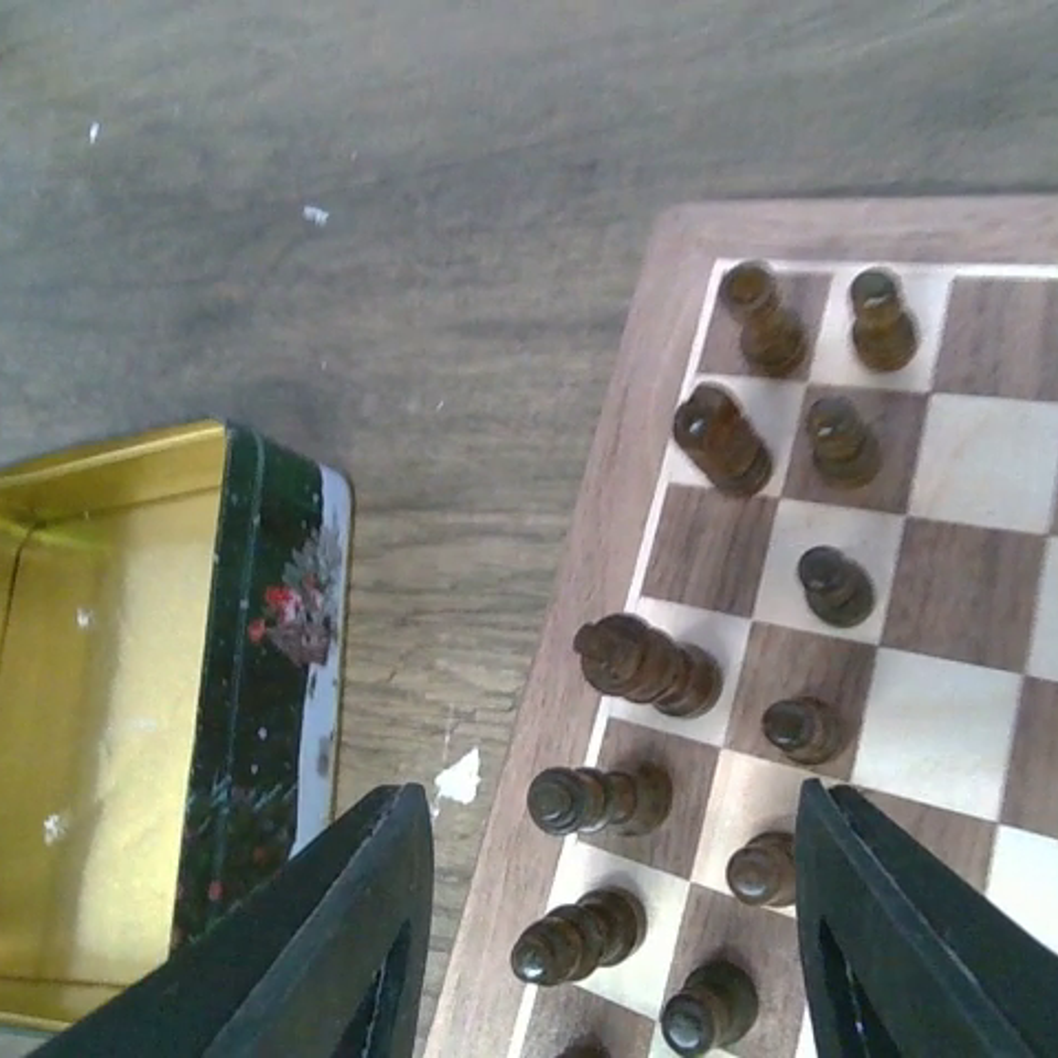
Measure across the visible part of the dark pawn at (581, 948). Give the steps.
Physical size ~ 1.3 cm
Opposite edges: (562, 907), (592, 971)
Apparent size = sqrt((592 - 562)**2 + (971 - 907)**2) = 71 px
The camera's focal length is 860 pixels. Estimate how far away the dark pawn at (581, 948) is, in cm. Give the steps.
Distance = focal length * physical size / apparent size = 860 * 1.3 / 71 = 15.7 cm
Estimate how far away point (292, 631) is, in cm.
26.3
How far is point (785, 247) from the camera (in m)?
0.229
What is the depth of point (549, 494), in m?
0.268
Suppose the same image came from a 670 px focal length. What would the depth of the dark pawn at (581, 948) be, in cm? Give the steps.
Distance = focal length * physical size / apparent size = 670 * 1.3 / 71 = 12.3 cm
